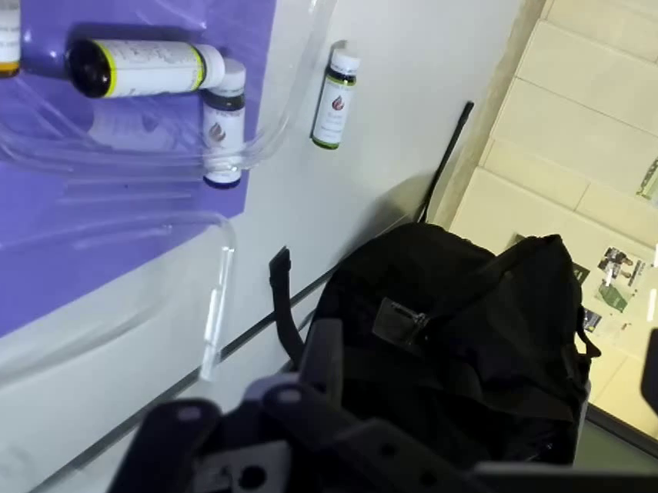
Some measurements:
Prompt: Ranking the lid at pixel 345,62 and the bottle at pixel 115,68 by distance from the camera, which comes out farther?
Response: The lid is further.

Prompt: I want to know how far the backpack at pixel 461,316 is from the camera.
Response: Estimated at 63.8 centimeters.

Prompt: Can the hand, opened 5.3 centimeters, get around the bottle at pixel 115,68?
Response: Yes.

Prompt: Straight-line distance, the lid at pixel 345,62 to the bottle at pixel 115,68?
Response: My estimate is 22.8 centimeters.

